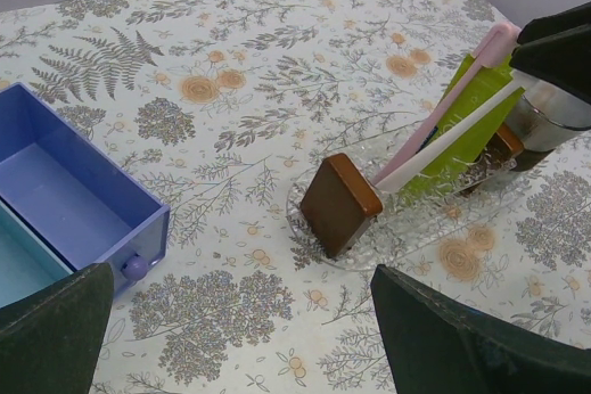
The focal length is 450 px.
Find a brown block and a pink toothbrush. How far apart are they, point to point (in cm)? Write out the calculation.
Brown block: pixel (341, 203), depth ≈ 35.3 cm
Pink toothbrush: pixel (498, 43), depth ≈ 28.5 cm
Difference across the image ≈ 13.3 cm
Depth difference = 35.3 - 28.5 = 6.8 cm
Total distance = √(difference across the image² + depth difference²) = √(13.3² + 6.8²) = 14.9 cm
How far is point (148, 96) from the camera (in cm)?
46.1
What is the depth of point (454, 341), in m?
0.092
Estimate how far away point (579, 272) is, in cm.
44.3
